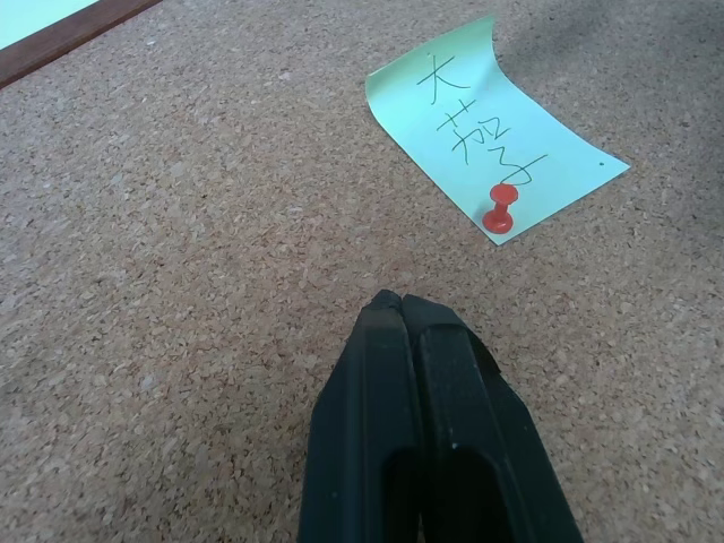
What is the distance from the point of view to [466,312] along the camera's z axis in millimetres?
106

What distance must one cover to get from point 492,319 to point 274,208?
0.214 ft

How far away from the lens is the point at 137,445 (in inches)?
3.59

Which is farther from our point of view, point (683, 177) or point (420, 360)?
point (683, 177)

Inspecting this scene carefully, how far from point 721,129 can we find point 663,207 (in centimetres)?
4.5

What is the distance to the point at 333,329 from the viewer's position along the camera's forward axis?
0.105 metres

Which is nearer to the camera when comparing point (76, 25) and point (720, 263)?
point (720, 263)

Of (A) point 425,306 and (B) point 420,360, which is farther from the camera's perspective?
(A) point 425,306

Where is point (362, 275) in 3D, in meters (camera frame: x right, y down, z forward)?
(0.000, 0.000, 0.112)

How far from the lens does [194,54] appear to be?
0.165m

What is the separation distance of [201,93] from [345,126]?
53mm

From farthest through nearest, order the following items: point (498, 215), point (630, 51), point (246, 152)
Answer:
point (630, 51), point (246, 152), point (498, 215)

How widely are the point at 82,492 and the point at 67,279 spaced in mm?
53

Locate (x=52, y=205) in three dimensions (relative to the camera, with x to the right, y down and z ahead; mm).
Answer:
(-88, -20, 126)

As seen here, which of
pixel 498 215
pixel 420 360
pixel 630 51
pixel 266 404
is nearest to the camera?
pixel 420 360

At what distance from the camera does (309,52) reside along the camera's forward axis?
16.5 centimetres

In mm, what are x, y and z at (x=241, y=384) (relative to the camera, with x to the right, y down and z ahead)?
(-26, 24, 98)

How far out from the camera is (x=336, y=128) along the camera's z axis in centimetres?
14.2

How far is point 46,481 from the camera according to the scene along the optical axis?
88 mm

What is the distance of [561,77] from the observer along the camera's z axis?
157 millimetres

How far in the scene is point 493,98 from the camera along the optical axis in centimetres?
14.9

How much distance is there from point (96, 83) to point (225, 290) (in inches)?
4.13

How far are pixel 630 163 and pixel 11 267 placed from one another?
0.176m
